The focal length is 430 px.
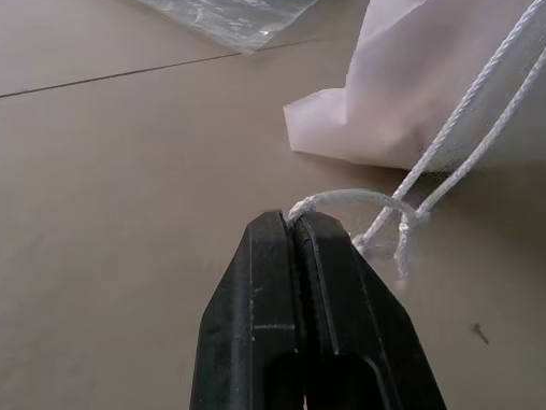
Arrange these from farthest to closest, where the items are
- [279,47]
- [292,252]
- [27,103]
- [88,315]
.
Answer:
[279,47] → [27,103] → [88,315] → [292,252]

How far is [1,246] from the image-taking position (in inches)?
5.20

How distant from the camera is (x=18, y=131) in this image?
16.7cm

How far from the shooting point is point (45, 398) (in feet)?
0.350

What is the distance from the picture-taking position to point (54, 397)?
0.108 m

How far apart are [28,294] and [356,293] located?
0.349 feet

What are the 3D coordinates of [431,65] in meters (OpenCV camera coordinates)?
(0.076, -0.068, 0.206)

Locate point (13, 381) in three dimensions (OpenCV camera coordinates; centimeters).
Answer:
(-6.8, 4.6, 10.7)

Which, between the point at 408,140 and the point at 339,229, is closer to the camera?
the point at 339,229

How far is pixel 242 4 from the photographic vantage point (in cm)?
33.8

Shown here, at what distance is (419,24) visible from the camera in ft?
0.638

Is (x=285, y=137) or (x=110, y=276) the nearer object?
(x=110, y=276)

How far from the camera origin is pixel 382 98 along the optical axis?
0.214 meters

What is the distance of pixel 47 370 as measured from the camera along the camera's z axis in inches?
4.39

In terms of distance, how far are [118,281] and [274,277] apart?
8.8cm

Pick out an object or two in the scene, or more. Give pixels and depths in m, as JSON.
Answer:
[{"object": "bag", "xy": [440, 75], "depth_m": 0.207}]

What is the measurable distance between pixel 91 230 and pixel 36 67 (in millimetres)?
107
